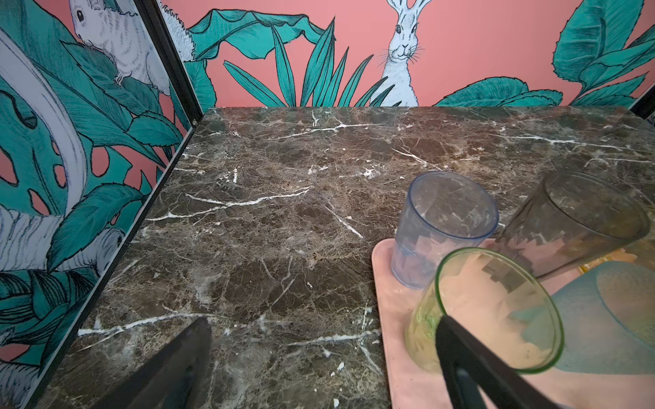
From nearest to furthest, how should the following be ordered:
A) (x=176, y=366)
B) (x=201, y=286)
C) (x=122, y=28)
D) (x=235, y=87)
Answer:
(x=176, y=366)
(x=201, y=286)
(x=122, y=28)
(x=235, y=87)

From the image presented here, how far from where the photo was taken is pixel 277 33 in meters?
0.51

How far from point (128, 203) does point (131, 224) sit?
0.130 ft

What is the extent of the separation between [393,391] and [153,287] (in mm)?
328

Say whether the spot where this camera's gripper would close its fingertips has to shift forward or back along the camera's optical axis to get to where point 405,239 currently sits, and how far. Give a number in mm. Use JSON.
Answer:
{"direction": "forward", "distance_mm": 160}

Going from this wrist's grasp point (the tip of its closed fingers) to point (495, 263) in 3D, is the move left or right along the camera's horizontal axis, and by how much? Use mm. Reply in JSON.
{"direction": "right", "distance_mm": 150}

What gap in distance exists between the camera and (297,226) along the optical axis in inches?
15.07

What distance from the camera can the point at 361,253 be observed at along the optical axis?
0.35 meters

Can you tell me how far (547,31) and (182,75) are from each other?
84.7 centimetres

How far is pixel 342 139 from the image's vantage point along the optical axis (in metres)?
0.53

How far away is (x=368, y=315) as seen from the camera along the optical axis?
297 mm

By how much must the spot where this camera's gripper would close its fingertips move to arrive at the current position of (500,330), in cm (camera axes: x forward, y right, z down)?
(11.0, 16.0, 5.9)

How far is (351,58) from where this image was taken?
0.55m

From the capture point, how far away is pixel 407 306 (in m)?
0.30

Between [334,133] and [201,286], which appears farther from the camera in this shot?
[334,133]

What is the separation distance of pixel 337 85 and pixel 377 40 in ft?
0.41

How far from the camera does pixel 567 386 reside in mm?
249

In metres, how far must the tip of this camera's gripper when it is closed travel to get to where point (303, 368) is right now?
0.21

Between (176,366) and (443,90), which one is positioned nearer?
(176,366)

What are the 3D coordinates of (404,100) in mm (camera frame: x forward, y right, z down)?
(621, 225, -244)

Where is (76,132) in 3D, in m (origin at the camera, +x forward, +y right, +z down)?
(0.341, -0.361, -0.089)

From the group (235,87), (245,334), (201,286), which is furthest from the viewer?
(235,87)

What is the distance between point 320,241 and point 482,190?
22.2 centimetres

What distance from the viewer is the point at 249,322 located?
11.52 inches

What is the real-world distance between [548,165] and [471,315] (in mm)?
426

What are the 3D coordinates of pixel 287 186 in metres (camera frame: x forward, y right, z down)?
(0.439, -0.063, -0.019)

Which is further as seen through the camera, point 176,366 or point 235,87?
point 235,87
